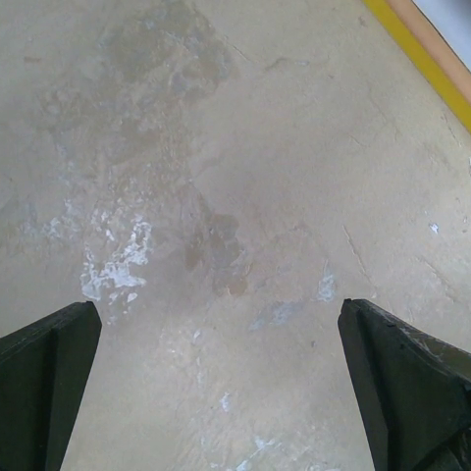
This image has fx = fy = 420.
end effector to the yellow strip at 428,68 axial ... 20.5 cm
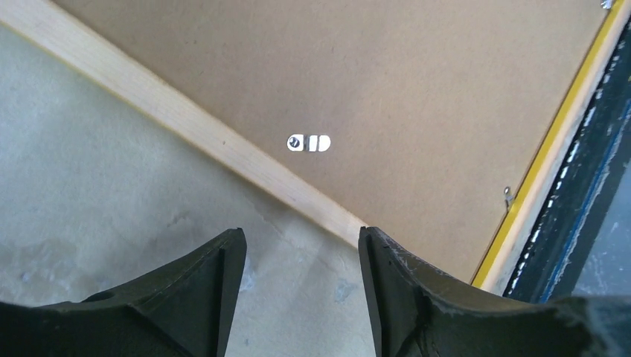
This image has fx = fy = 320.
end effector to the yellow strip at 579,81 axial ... 17.6 cm
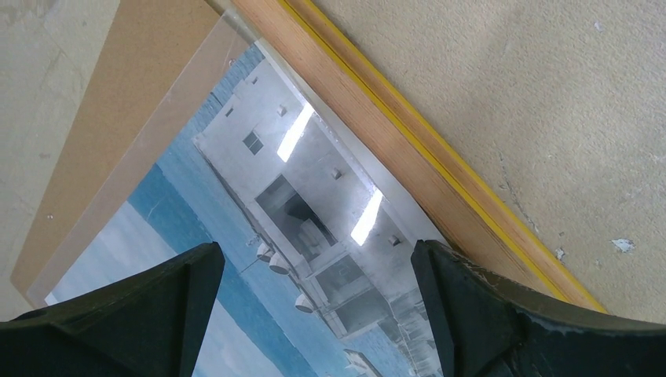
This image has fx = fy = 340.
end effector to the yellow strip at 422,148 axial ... 2.9 cm
